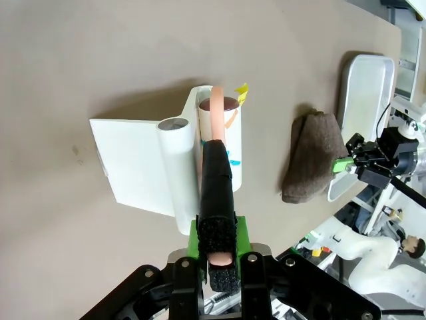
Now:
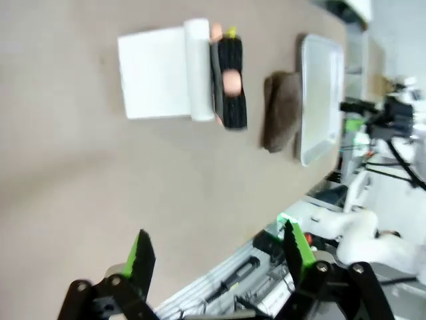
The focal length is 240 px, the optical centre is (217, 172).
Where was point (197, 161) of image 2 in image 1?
hidden
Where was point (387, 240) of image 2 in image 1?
[398, 272]
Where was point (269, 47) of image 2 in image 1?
[305, 77]
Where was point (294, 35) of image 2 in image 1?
[340, 54]
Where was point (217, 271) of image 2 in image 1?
hidden
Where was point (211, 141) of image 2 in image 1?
hidden
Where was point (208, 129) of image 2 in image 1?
hidden
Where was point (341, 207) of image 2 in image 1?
[371, 206]
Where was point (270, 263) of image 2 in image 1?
hidden
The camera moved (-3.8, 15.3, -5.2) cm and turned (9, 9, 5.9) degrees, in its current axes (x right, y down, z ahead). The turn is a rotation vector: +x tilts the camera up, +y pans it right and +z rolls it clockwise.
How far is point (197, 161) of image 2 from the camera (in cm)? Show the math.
Same point in image 1: hidden, so can't triangulate
Depth: about 39.1 cm
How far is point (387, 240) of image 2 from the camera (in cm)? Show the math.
Same point in image 1: (398, 272)
Lens distortion: too large to triangulate
Depth: about 77.3 cm
